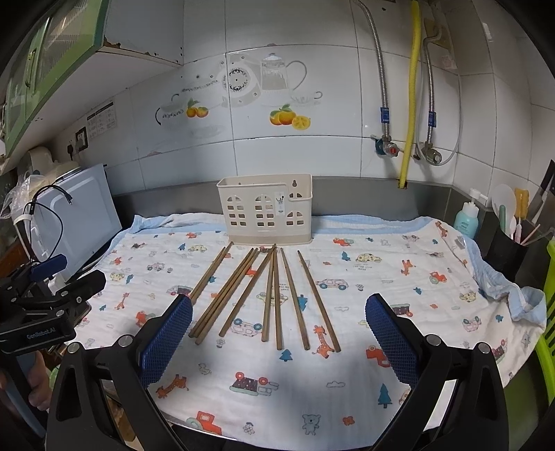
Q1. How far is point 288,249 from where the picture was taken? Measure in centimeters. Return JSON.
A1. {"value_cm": 45.5}

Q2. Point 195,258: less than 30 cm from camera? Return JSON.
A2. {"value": false}

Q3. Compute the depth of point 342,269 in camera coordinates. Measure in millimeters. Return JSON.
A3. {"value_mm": 389}

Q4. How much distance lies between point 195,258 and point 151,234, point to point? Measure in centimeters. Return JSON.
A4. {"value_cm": 22.6}

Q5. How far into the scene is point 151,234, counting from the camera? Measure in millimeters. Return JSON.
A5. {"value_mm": 557}

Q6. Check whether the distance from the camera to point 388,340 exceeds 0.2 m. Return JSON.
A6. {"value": false}

